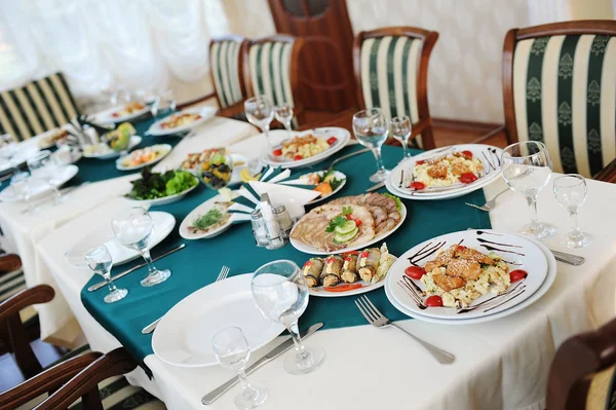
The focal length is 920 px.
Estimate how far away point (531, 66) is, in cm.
216.1
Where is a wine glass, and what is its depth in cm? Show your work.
Position in the image: (286, 308)
Endpoints: (270, 262), (308, 372)
Apparent span = √((308 - 270)² + (372 - 262)²) = 116 px
Real span ≈ 17.6 cm
Distance = focal length · real span / apparent span = 920 · 17.6 / 116 = 139.6 cm
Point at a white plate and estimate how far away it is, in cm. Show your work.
Position in the image: (470, 239)
Endpoints: (388, 287), (544, 258)
Apparent span = √((544 - 388)² + (287 - 258)²) = 159 px
Real span ≈ 25.2 cm
Distance = focal length · real span / apparent span = 920 · 25.2 / 159 = 145.8 cm
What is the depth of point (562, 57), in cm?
208.5
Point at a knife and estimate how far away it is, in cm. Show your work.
Position in the image: (136, 267)
Endpoints: (87, 290), (185, 245)
Apparent span = √((185 - 87)² + (290 - 245)²) = 108 px
Real span ≈ 22.1 cm
Distance = focal length · real span / apparent span = 920 · 22.1 / 108 = 188.3 cm
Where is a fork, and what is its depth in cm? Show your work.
Position in the image: (386, 322)
Endpoints: (355, 302), (453, 362)
Apparent span = √((453 - 355)² + (362 - 302)²) = 115 px
Real span ≈ 18.4 cm
Distance = focal length · real span / apparent span = 920 · 18.4 / 115 = 147.2 cm
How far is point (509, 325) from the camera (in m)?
1.38
